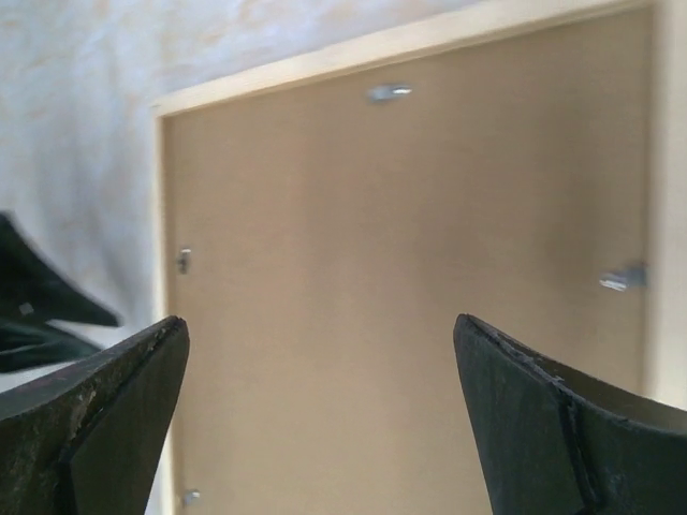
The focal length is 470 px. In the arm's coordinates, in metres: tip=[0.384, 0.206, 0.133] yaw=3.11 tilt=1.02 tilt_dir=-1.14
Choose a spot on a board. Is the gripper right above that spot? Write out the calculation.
Board: at (393, 236)
Where the gripper would land: (452, 299)
Error right in the picture: about -0.034 m
Error up in the picture: about 0.034 m
Picture right, in the arm's axes = (cos(yaw), sin(yaw)) = (cos(3.11), sin(3.11)) = (-1.000, 0.032)
Picture up, in the arm's axes = (-sin(yaw), cos(yaw)) = (-0.032, -1.000)
Move = error right * picture right + error up * picture up = -0.034 * (-1.000, 0.032) + 0.034 * (-0.032, -1.000) = (0.033, -0.035) m
New position = tip + move = (0.384, 0.206) + (0.033, -0.035) = (0.417, 0.171) m
Distance to move = sqrt(0.033^2 + (-0.035)^2) = 0.048 m
Lined up (within 0.02 m)? 0.048 >= 0.02, so no
